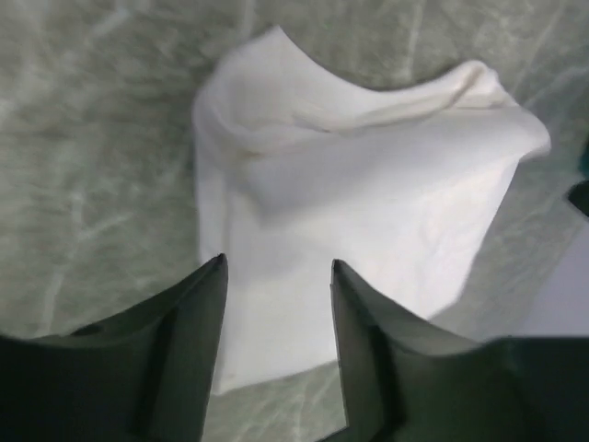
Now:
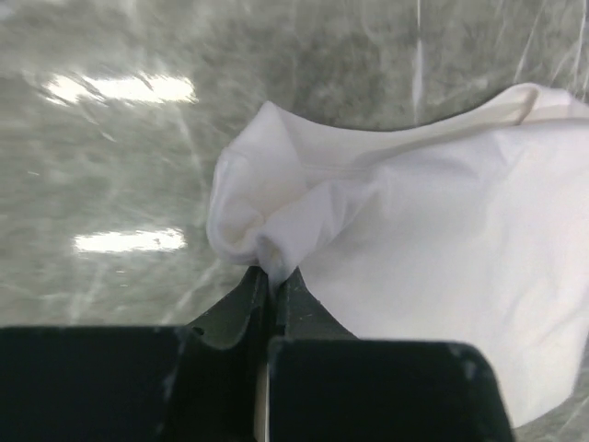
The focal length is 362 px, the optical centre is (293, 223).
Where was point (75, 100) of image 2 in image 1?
out of view
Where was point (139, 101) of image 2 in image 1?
out of view
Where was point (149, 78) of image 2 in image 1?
out of view
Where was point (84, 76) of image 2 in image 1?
out of view
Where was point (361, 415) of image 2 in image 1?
on the gripper
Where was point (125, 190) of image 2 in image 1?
out of view
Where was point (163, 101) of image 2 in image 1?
out of view
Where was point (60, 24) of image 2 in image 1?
out of view
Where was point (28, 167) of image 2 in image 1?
out of view
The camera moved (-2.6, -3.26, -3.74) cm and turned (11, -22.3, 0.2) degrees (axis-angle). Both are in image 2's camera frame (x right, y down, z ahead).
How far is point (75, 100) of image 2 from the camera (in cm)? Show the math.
In image 1: out of view, so can't triangulate
Depth ≈ 16.7 cm
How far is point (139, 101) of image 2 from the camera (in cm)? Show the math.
In image 1: out of view, so can't triangulate
Depth ≈ 17.2 cm
